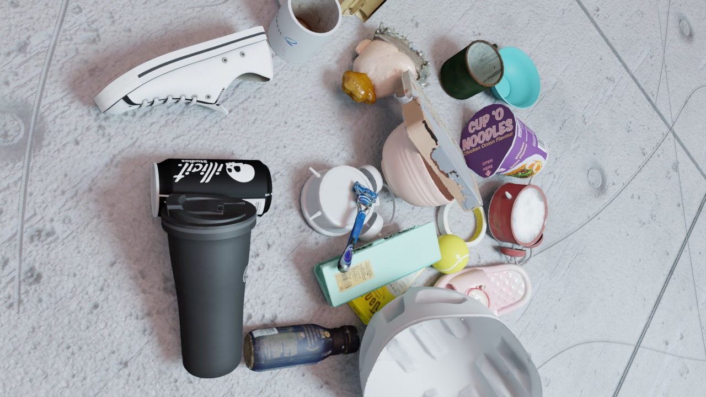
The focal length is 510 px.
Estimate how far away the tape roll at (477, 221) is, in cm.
88.5
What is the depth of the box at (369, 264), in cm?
74.1
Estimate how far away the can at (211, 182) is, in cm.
67.1
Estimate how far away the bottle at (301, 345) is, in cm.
70.4
